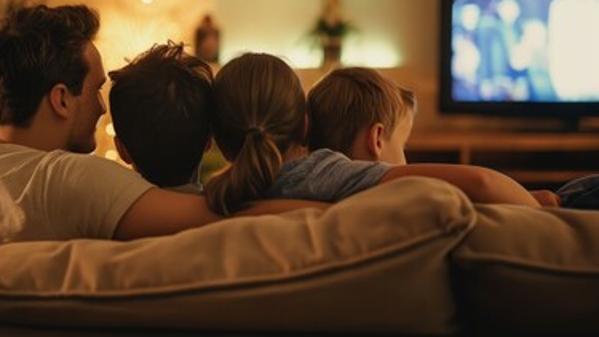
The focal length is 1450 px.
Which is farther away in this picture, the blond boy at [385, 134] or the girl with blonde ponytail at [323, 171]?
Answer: the blond boy
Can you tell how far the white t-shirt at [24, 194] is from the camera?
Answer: 273.9 centimeters
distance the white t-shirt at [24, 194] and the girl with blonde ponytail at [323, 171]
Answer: 56.4 centimeters
